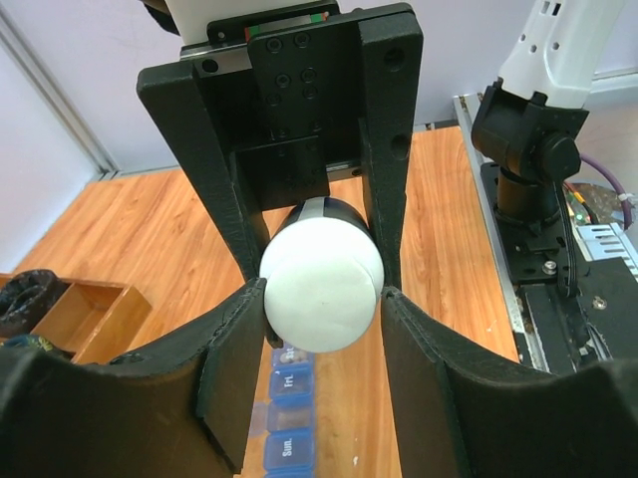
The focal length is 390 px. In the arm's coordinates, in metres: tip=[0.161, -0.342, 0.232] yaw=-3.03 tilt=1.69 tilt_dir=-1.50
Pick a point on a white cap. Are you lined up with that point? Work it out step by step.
White cap: pixel (322, 266)
Where the gripper would land, going straight down: (323, 290)
Offset right in the image ≈ 0.005 m
Offset up in the image ≈ -0.008 m (as if seen from straight overhead; perspective puts the point's pixel above the landing spot)
Image right, in the arm's axes = (cos(yaw), sin(yaw)) = (cos(-3.03), sin(-3.03)) = (-0.994, -0.111)
Image up, in the arm's axes = (-sin(yaw), cos(yaw)) = (0.111, -0.994)
Move = offset right * image right + offset up * image up = 0.005 * (-0.994, -0.111) + (-0.008) * (0.111, -0.994) = (-0.006, 0.007) m
Goal = tip + move = (0.161, -0.342) + (-0.006, 0.007) = (0.155, -0.335) m
Distance to move = sqrt((-0.006)^2 + 0.007^2) = 0.009 m
Lined up (within 0.02 m)? 0.009 < 0.02, so yes
